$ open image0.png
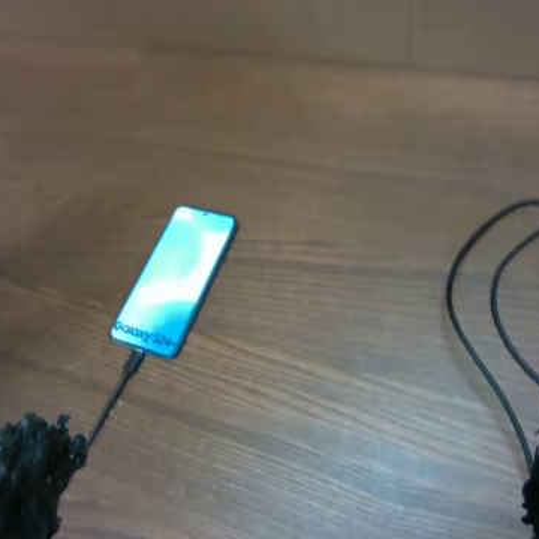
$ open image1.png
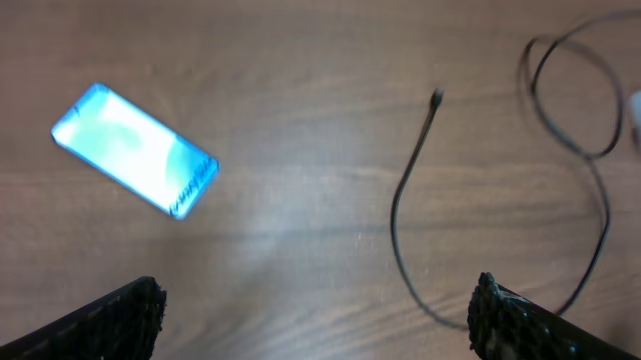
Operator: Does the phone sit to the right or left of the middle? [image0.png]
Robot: left
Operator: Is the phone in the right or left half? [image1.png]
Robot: left
